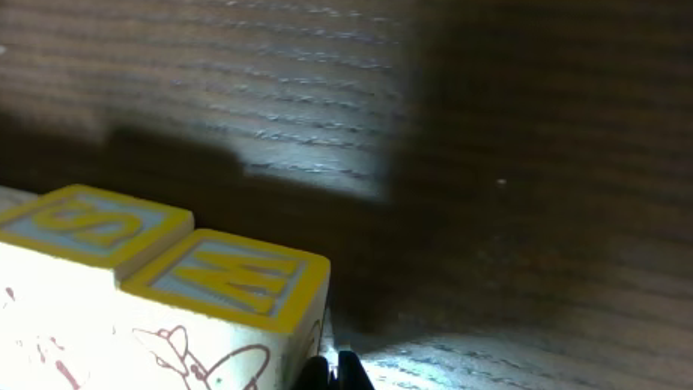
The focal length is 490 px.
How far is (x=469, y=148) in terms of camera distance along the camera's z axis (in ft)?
0.28

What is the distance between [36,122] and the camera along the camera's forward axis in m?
0.10

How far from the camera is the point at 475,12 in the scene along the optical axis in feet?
0.26

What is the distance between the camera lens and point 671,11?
0.07 m

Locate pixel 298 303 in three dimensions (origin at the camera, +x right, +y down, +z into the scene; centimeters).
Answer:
(-0.8, 1.8, 8.0)

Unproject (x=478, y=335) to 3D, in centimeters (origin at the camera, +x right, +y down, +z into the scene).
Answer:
(2.6, 2.7, 9.5)

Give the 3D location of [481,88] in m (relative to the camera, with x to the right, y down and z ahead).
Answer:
(0.022, -0.018, 0.083)

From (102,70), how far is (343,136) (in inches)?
2.02

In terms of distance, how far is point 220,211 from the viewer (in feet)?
0.33

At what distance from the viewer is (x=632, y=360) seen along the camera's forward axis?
0.09m

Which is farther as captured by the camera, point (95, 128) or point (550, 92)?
point (95, 128)

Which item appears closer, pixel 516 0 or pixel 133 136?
pixel 516 0

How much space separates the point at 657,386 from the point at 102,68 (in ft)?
0.40

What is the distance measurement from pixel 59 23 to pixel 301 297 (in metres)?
0.07

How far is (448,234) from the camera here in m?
0.09

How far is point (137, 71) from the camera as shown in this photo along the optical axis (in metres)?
0.10

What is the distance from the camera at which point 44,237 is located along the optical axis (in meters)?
0.08

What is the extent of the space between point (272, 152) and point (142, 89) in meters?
0.03

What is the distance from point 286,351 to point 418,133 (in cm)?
4.3

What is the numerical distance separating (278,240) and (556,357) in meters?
0.06
